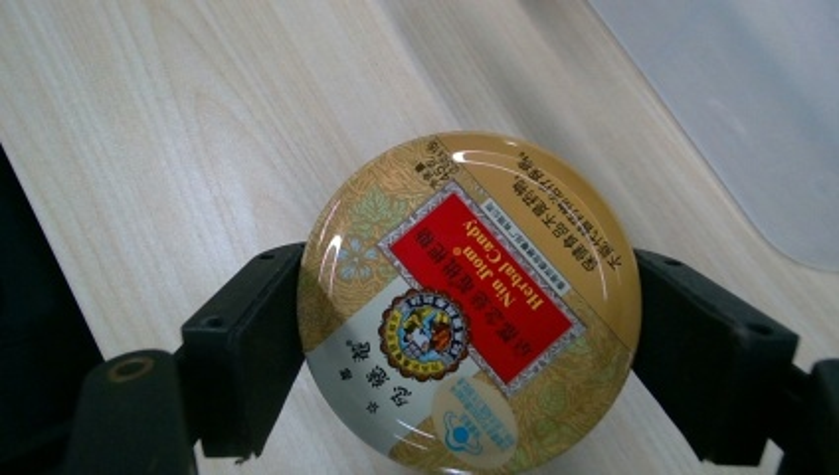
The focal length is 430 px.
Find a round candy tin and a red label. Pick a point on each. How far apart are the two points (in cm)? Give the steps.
Round candy tin: pixel (469, 295), depth ≈ 8.1 cm
Red label: pixel (450, 252), depth ≈ 8.1 cm
Offset across the image ≈ 0.9 cm
Depth offset = 8.1 - 8.1 = 0.0 cm
Total distance = √(offset across the image² + depth offset²) = √(0.9² + 0.0²) = 0.9 cm
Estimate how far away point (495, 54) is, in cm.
15.1
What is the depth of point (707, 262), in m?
0.140
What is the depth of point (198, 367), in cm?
6.4
